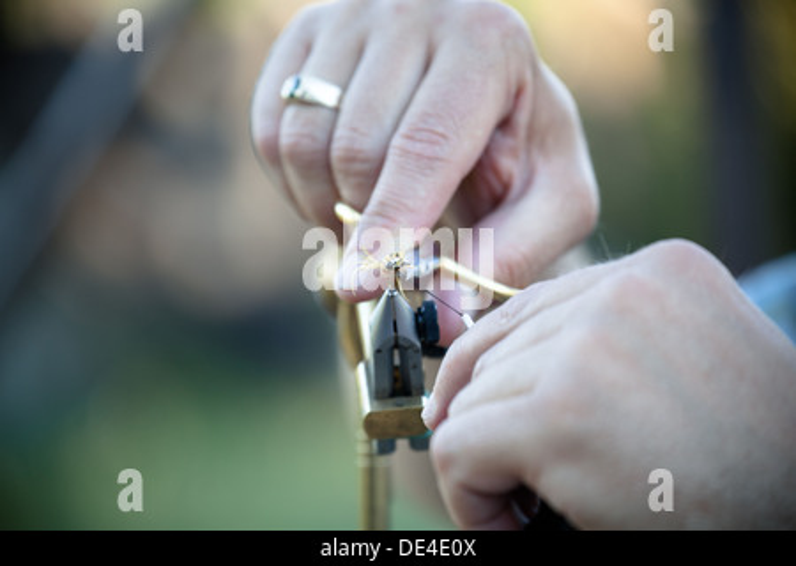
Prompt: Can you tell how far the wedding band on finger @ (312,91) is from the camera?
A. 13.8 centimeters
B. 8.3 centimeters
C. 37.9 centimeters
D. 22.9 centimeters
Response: C

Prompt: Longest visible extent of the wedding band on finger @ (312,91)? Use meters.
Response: 0.021 meters

